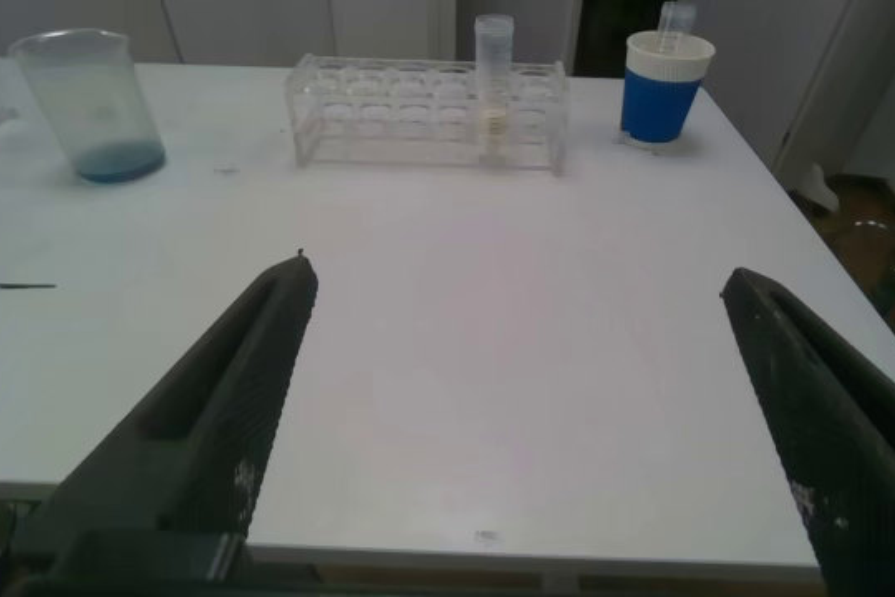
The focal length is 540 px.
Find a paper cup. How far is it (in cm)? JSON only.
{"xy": [665, 77], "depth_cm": 47.4}
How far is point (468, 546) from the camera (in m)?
0.237
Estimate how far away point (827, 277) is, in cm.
38.0
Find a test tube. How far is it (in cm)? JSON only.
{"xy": [488, 42], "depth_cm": 43.2}
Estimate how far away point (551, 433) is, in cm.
28.2
